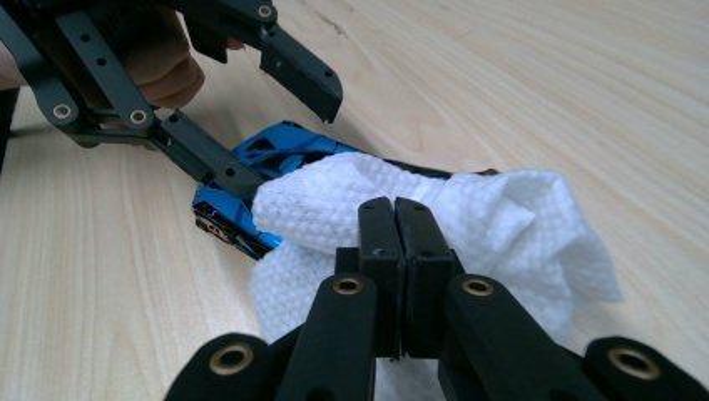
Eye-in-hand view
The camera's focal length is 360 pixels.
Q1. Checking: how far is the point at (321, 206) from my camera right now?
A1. That's 9.3 centimeters.

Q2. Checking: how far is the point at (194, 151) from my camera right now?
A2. That's 12.9 centimeters.

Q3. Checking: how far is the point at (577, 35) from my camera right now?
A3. That's 23.7 centimeters.

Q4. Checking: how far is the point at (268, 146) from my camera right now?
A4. That's 18.8 centimeters.

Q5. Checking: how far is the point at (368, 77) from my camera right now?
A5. That's 24.7 centimeters.

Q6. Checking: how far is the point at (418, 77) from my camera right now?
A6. That's 23.7 centimeters.

